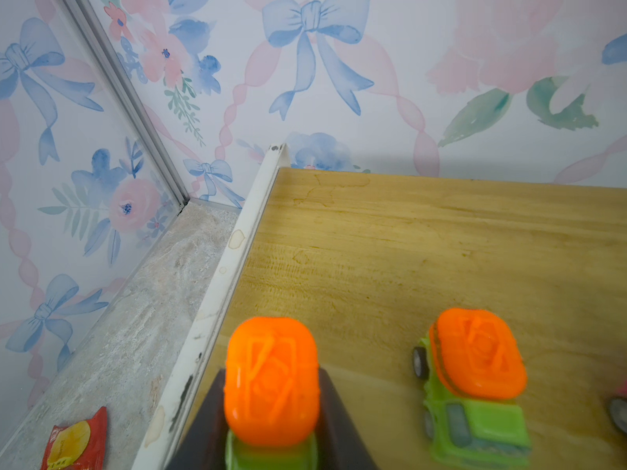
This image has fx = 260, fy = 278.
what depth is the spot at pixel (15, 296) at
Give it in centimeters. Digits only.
38.0
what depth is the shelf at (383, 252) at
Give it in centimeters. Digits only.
17.3
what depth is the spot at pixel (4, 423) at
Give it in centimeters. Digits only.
39.8
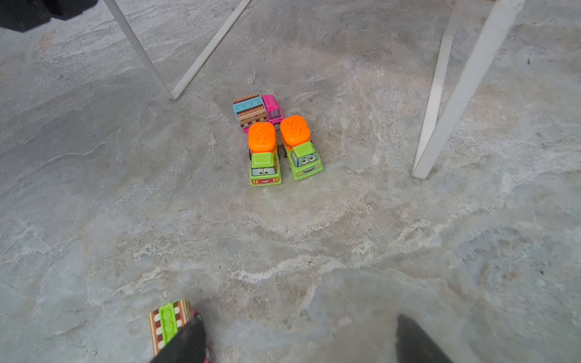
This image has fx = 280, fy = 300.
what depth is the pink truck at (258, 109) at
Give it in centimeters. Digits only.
27.1
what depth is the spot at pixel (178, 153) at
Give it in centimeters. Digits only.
29.6
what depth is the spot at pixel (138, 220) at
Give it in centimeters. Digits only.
26.5
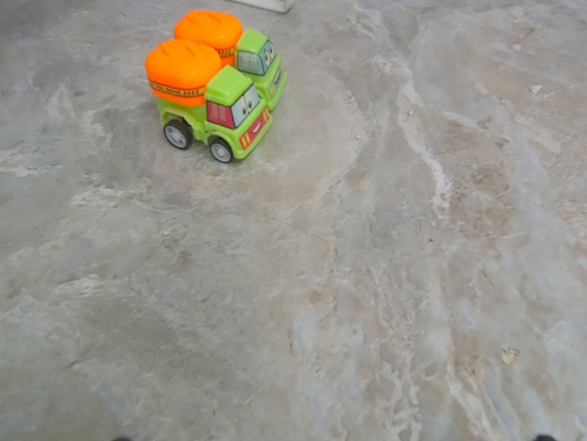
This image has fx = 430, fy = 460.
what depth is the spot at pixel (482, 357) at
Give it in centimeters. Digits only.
13.4
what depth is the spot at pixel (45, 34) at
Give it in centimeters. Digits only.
27.6
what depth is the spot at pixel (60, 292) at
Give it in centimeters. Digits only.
15.8
